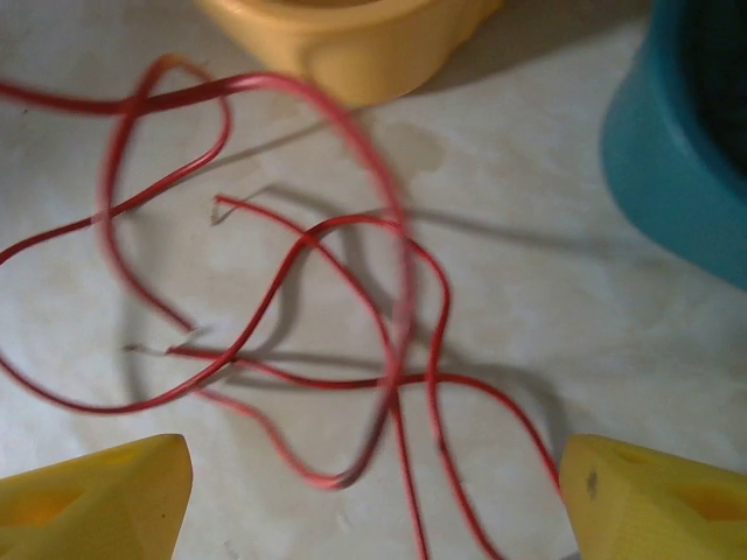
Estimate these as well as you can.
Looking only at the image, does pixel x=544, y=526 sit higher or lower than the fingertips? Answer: In the image, pixel x=544, y=526 appears lower than the fingertips.
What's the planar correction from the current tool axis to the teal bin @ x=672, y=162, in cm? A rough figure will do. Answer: The gripper should go 7 cm to the right and 5 cm up.
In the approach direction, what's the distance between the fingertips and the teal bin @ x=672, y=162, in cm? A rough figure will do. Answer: Around 4 cm forward.
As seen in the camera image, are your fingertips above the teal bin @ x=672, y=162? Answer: No.
